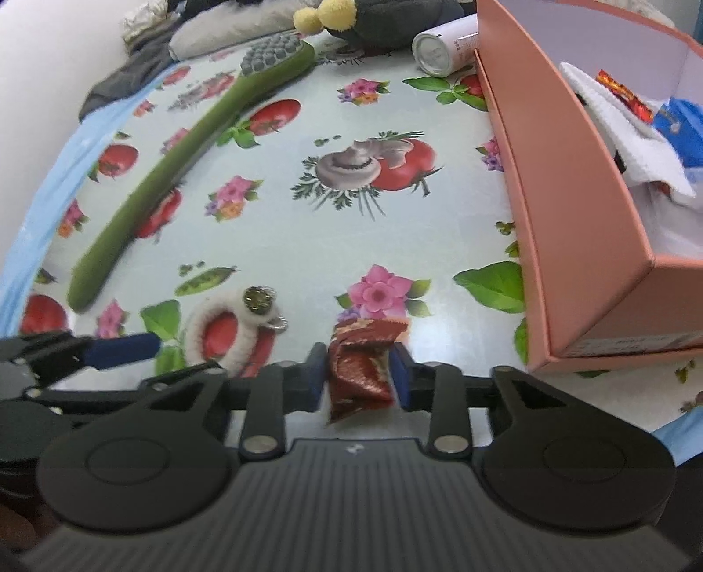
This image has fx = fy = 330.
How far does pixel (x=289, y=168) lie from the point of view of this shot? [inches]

11.3 inches

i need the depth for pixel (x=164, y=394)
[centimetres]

7.5 centimetres

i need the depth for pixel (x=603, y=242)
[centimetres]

8.7 centimetres

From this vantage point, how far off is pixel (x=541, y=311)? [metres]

0.146 metres

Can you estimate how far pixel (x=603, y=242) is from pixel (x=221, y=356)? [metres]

0.222 metres

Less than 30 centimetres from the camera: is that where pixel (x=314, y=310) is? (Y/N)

Y

